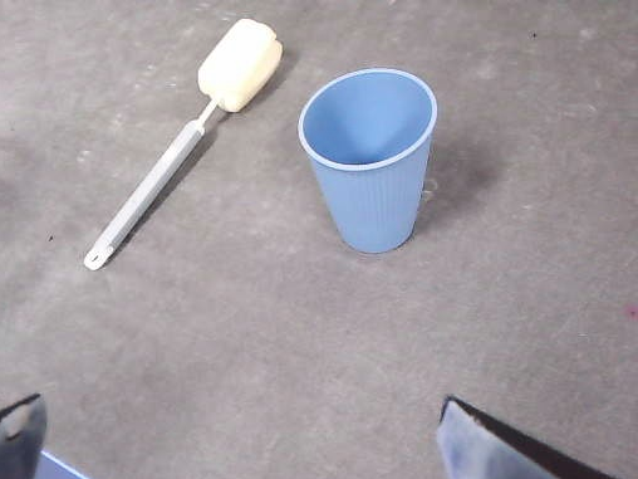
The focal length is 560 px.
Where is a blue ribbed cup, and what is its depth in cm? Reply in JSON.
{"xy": [366, 126], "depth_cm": 38.9}
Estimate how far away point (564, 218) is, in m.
0.39
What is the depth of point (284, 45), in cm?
56.0
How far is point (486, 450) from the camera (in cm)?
11.2
